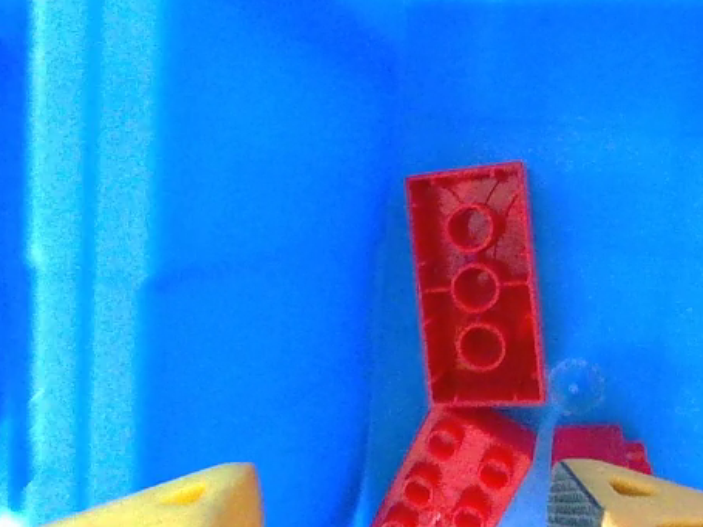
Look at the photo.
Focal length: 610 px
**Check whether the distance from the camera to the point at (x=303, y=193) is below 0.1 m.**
No

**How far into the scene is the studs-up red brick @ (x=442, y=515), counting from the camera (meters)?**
0.173 m

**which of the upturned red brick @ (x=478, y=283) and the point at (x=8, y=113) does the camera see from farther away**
The point at (x=8, y=113)

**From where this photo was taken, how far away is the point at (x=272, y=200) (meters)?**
0.127 m

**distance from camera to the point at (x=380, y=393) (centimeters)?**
19.5 cm

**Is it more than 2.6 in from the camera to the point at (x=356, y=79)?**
Yes

